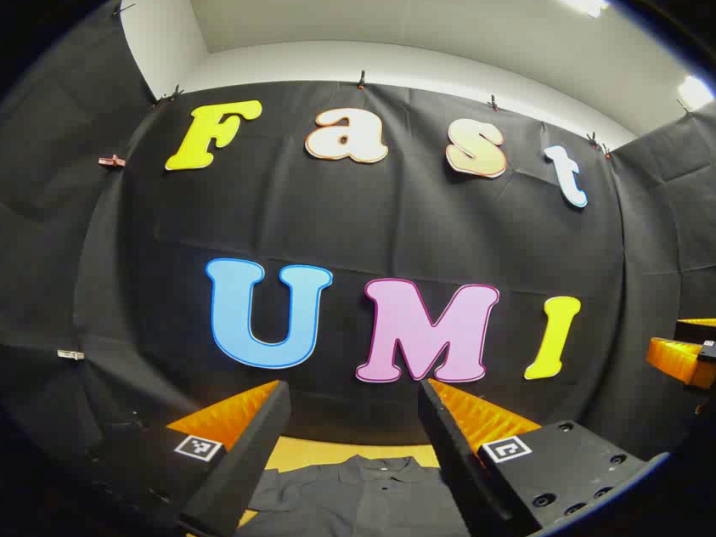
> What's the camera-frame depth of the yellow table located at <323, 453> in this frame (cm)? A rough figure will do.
65cm
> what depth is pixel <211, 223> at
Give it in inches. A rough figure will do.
26in
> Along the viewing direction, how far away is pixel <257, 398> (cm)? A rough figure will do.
12cm
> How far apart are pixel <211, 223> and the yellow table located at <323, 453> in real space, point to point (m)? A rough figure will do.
0.84m
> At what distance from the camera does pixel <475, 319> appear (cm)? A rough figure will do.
67cm
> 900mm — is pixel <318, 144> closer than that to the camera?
yes
